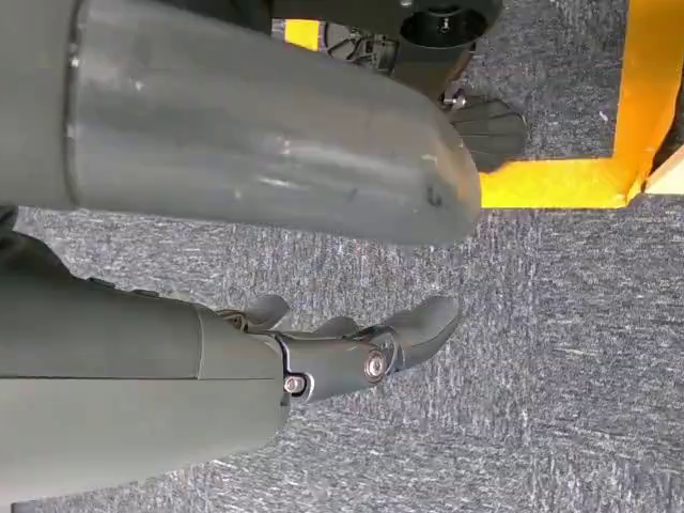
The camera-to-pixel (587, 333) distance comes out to 58.3 centimetres.
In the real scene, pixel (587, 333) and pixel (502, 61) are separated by 37.6 centimetres, point to point.
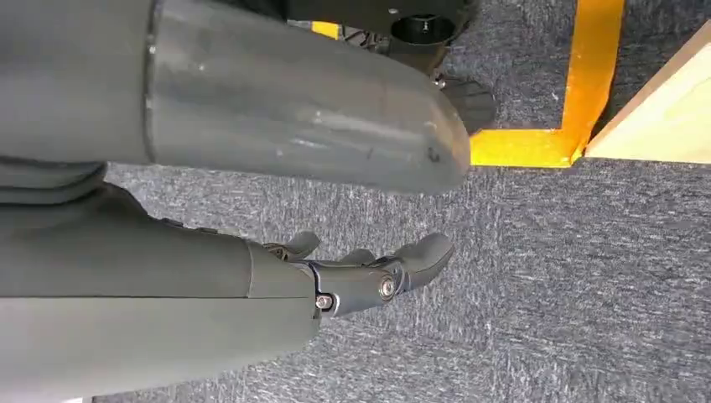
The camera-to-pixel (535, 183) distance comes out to 59.5 centimetres.
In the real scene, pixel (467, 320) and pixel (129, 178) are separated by 92.5 centimetres, point to point.
